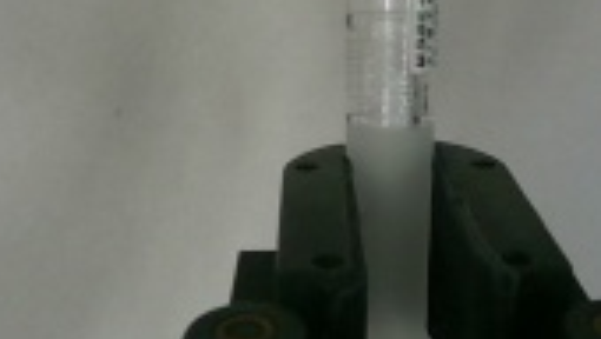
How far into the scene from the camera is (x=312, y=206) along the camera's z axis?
0.084 m

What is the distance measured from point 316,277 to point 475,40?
108 millimetres

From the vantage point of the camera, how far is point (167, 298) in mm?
164

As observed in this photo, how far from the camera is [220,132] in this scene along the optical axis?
163mm

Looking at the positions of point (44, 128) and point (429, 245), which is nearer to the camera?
point (429, 245)

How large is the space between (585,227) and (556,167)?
1.5 centimetres

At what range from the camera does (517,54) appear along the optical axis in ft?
0.550

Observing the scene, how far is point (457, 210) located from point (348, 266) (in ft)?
0.054

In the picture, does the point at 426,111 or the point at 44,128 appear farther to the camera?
the point at 44,128

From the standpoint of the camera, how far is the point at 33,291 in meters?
0.162

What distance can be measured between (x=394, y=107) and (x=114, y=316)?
102 mm

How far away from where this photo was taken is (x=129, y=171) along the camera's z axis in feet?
0.531

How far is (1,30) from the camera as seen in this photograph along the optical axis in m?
0.158

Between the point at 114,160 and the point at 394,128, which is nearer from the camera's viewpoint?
the point at 394,128

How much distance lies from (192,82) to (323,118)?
0.094 feet

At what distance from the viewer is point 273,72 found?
16.3 cm

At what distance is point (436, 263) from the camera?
8.7 cm

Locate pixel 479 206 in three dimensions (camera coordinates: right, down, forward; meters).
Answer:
(0.019, 0.004, 0.082)

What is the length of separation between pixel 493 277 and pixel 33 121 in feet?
0.380

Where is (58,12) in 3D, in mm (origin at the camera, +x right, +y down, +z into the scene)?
(-50, -32, 159)

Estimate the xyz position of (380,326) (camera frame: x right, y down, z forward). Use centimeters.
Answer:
(0.9, 1.8, 8.8)
